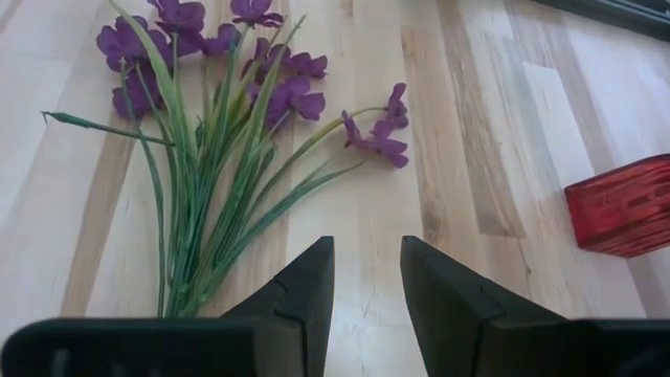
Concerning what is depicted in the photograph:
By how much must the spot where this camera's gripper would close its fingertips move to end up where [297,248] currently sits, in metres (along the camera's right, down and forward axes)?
(-0.032, 0.015, 0.084)

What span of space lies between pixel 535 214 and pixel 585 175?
78 millimetres

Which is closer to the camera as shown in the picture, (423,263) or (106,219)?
(423,263)

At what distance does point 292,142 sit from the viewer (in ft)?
0.72

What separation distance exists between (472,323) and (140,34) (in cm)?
22.9

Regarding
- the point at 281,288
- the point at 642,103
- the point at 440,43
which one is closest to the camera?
the point at 281,288

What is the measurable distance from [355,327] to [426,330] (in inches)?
4.26

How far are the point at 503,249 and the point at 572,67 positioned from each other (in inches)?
9.69

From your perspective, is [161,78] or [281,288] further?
[161,78]

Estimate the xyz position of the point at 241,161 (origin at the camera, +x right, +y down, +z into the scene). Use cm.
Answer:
(-5.6, -1.6, 20.1)

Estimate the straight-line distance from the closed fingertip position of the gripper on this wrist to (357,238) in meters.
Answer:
0.10

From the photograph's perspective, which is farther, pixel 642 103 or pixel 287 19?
pixel 642 103

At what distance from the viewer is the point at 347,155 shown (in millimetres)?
229

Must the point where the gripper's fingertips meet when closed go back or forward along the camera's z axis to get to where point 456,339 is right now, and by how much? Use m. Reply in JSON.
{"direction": "back", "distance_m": 0.041}

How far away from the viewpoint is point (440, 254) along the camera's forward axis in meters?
0.09

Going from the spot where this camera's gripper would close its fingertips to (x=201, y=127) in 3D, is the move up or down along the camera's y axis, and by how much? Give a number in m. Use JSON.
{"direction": "up", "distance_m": 0.057}

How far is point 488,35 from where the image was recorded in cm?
33.3

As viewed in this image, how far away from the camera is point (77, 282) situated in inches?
6.20

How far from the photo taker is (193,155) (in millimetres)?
190

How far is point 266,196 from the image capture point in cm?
20.1

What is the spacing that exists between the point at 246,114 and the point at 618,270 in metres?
0.29

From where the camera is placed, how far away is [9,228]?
0.16 metres

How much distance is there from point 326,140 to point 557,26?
1.090ft

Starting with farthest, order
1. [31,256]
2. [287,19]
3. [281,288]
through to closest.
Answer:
1. [287,19]
2. [31,256]
3. [281,288]

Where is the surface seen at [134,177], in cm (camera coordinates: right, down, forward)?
(-11.0, -0.7, 18.4)

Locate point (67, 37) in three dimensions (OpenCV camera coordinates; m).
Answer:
(-0.165, -0.094, 0.207)

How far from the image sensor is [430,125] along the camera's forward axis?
26.1cm
